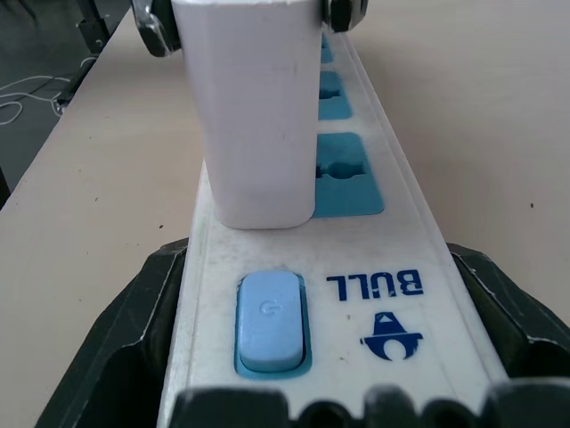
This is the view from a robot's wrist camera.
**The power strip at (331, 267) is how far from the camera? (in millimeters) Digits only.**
72

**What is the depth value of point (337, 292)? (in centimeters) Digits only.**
6.9

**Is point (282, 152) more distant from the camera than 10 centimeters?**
no

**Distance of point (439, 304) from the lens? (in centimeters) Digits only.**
6.7

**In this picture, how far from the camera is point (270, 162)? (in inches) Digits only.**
2.8

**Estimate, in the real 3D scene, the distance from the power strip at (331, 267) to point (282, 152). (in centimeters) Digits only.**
2.5

